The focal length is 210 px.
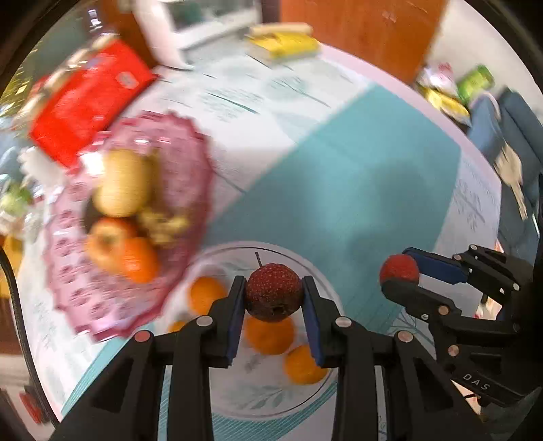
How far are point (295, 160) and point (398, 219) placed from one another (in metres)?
0.150

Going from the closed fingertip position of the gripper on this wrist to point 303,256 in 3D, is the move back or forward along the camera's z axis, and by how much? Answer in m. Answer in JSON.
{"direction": "forward", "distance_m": 0.083}

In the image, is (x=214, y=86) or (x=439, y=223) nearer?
(x=439, y=223)

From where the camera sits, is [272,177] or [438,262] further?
[272,177]

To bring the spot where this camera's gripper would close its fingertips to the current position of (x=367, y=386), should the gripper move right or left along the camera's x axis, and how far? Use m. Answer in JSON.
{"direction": "right", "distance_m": 0.030}

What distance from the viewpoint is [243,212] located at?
23.2 cm

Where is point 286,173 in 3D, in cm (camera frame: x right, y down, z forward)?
(2.0, -6.8, 24.6)

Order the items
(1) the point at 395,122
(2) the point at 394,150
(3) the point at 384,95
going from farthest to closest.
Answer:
(3) the point at 384,95, (1) the point at 395,122, (2) the point at 394,150

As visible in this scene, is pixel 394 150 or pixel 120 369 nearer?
pixel 120 369

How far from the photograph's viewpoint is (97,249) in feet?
0.521

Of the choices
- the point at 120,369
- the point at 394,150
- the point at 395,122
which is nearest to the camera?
the point at 120,369

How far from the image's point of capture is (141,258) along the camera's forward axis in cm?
15.6

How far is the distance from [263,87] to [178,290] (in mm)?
345

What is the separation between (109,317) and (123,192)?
12.4 centimetres

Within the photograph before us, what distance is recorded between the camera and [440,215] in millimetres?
222

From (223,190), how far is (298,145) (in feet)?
0.379

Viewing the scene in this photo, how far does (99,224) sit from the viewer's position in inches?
6.53

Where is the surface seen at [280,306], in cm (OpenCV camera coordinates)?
(0.5, 3.9, 10.2)

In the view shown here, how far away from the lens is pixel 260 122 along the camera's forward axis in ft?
0.906

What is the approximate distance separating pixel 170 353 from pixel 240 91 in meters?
0.379

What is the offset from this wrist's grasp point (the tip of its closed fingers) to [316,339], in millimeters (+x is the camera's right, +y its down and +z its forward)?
(19, 9, -56)

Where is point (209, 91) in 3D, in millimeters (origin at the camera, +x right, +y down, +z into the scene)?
(-111, -257, 312)

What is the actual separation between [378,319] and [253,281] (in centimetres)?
16.5

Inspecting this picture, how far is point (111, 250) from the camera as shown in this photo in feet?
0.547

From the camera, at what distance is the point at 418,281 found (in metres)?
0.118

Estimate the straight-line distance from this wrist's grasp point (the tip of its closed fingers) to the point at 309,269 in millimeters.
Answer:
89

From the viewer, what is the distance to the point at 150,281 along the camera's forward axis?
6.43 inches
